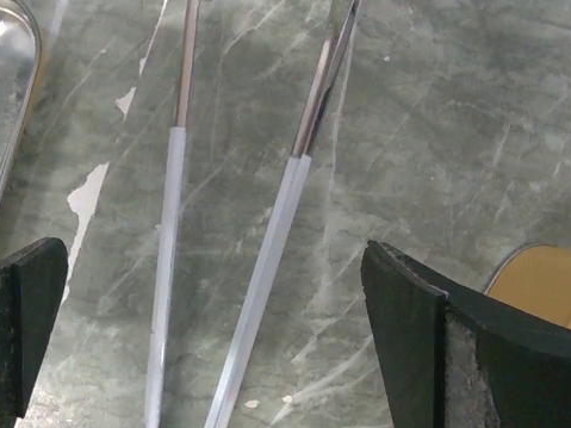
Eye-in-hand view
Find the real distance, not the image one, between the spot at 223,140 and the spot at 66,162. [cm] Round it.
6
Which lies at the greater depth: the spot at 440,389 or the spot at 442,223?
spot at 442,223
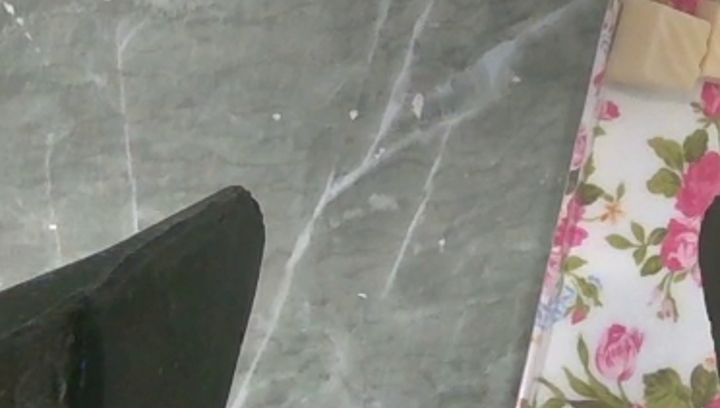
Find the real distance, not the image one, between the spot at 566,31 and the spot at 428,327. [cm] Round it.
11
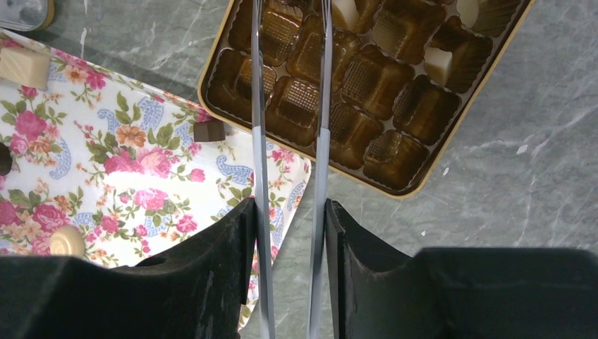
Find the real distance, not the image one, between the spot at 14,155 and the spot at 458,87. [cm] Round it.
38
